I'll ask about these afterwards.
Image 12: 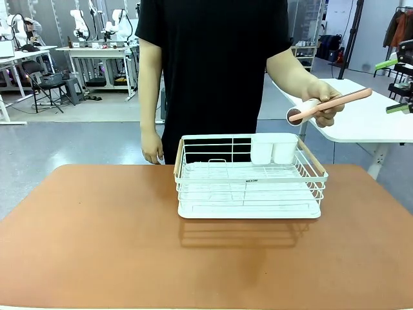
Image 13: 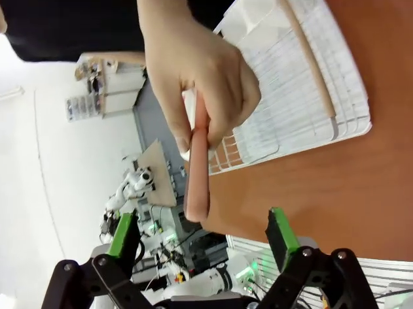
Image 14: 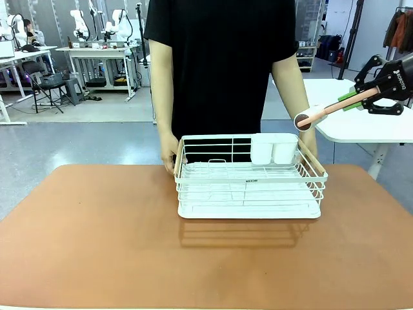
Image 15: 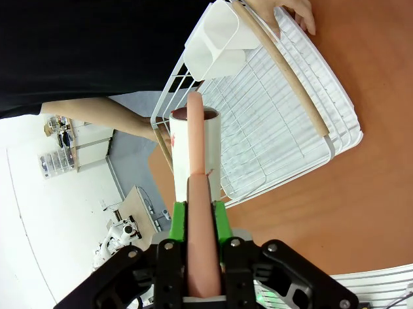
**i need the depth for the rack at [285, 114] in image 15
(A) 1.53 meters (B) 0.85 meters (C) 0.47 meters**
(C) 0.47 meters

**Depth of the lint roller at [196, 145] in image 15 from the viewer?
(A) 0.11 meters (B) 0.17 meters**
(B) 0.17 meters

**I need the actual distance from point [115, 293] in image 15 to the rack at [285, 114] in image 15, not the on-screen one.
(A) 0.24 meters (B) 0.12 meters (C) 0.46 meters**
(C) 0.46 meters

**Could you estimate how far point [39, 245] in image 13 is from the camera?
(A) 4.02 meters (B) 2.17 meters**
(A) 4.02 meters

